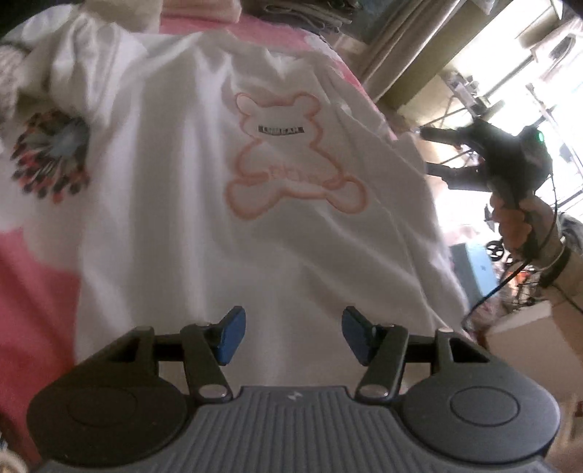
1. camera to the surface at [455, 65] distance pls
1.282 m
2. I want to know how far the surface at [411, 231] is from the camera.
0.297 m
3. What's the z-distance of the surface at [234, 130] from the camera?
0.262 m
